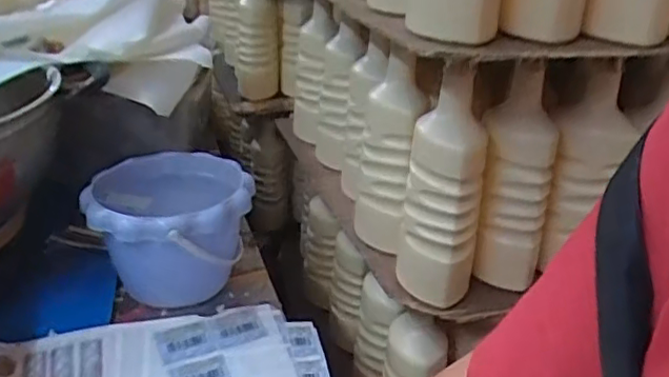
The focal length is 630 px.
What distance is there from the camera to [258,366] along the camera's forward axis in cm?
55.1

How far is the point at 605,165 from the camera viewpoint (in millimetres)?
628

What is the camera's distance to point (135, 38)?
0.763 m

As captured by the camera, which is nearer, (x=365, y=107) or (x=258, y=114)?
(x=365, y=107)

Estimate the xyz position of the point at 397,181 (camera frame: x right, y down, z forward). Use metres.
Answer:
(0.069, -0.008, 0.694)

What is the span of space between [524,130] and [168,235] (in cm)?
33.7

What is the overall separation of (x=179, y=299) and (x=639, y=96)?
0.504 m

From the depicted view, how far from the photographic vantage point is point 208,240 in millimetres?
562

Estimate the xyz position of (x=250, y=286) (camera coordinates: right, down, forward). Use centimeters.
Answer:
(-8.8, 10.3, 66.3)

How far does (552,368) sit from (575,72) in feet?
1.369

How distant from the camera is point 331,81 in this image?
0.971 m

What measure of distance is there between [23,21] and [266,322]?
0.503 meters

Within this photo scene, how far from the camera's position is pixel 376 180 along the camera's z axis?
2.327 feet

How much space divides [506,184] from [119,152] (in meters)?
0.525

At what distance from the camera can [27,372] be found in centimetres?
53.6

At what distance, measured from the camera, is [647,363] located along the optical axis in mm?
227

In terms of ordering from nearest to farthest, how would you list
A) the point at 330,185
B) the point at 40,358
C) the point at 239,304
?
the point at 40,358 → the point at 239,304 → the point at 330,185

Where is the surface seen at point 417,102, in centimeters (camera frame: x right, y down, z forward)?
(8.7, -9.0, 66.6)

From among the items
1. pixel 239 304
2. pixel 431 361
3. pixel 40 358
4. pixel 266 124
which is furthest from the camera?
pixel 266 124

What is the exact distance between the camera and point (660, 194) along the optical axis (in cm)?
23.7

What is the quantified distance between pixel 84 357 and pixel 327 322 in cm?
61.6

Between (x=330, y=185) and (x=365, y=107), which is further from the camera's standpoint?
(x=330, y=185)

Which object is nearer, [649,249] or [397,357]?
[649,249]
